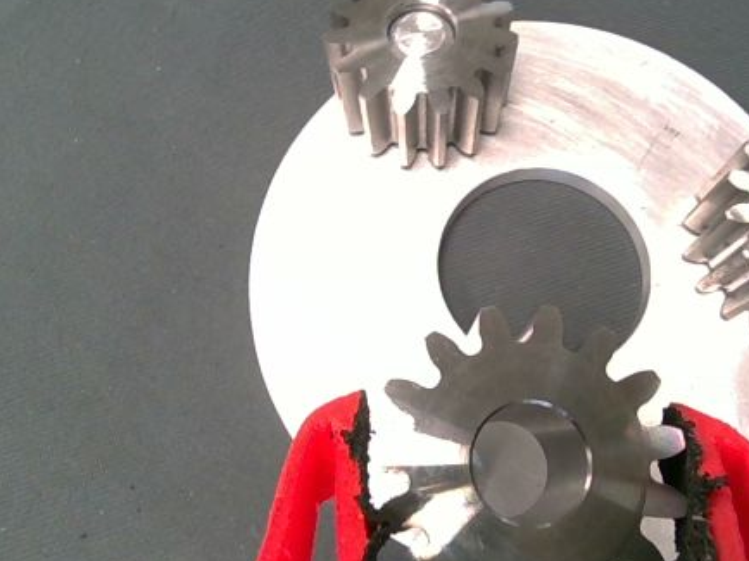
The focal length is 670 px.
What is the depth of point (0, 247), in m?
0.159
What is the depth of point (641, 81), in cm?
17.3
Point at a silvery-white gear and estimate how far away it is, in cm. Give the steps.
Pixel: (418, 49)
Edges: (336, 94), (510, 30)
Apparent span = √((510 − 336)² + (94 − 30)²) = 185 px
Real span ≈ 4.0 cm
Distance from the camera = focal length × real span / apparent span = 670 × 4.0 / 185 = 14.5 cm
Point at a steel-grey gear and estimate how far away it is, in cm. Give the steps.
Pixel: (546, 549)
Edges: (401, 471), (656, 481)
Apparent span = √((656 − 401)² + (481 − 471)²) = 255 px
Real span ≈ 3.3 cm
Distance from the camera = focal length × real span / apparent span = 670 × 3.3 / 255 = 8.7 cm
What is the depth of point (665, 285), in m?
0.156
